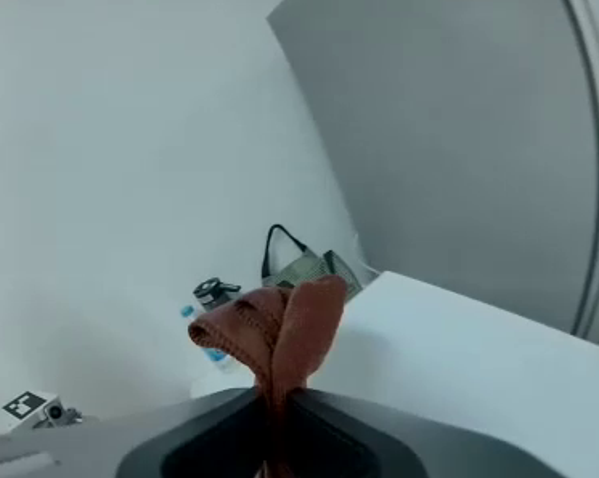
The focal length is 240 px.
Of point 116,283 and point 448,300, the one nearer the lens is point 448,300.
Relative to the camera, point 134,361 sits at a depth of 514 millimeters.
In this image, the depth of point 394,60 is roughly 359 millimeters.
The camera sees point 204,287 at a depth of 541 millimeters.
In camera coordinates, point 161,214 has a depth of 524 millimeters.
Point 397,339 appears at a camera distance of 203 millimeters.
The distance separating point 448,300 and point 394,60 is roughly 390 millimeters.
